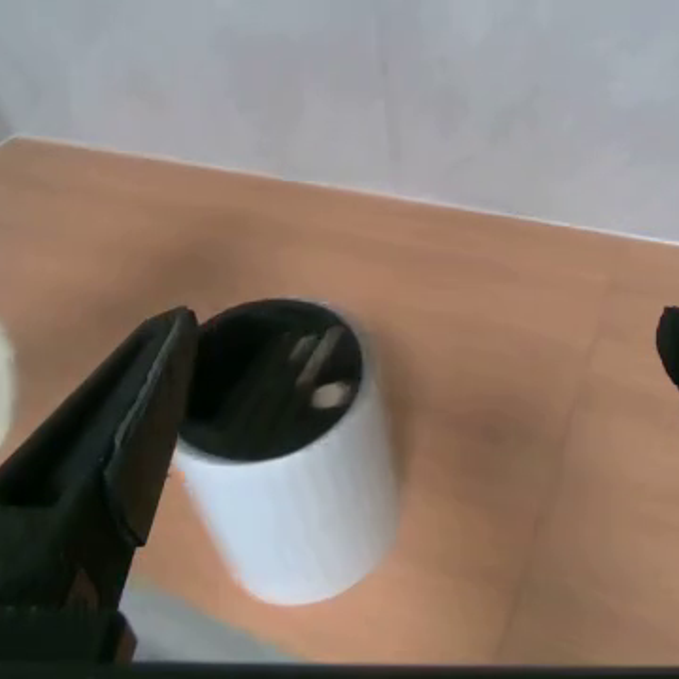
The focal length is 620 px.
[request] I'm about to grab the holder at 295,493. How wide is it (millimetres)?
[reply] 143 millimetres
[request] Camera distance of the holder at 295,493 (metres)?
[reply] 0.398 metres
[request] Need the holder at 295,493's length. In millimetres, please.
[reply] 244 millimetres
